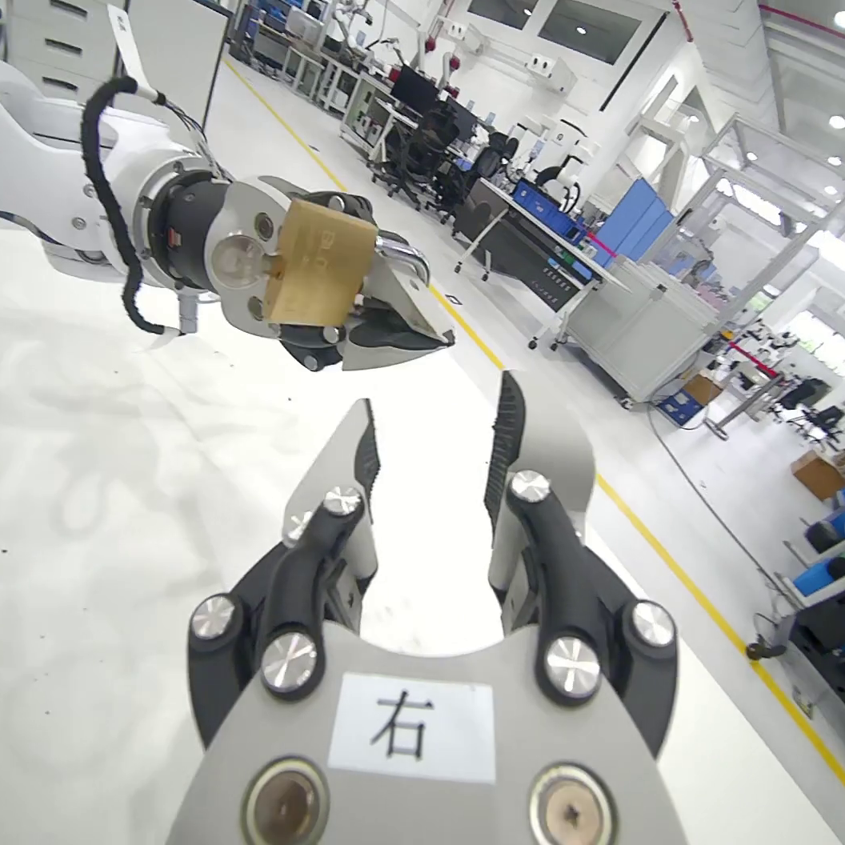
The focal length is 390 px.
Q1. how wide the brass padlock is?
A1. 3.7 centimeters.

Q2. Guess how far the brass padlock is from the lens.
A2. 15.8 centimeters.

